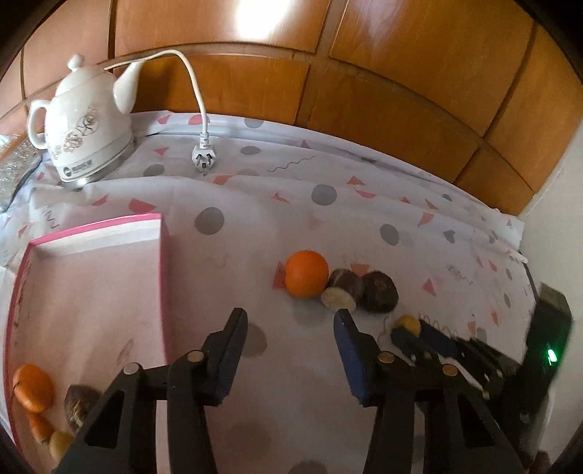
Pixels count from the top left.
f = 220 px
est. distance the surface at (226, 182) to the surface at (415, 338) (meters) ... 0.248
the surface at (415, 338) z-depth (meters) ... 0.159
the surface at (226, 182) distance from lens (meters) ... 0.237
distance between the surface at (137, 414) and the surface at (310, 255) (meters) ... 0.152
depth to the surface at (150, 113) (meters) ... 0.277
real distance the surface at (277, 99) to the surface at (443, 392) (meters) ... 0.398
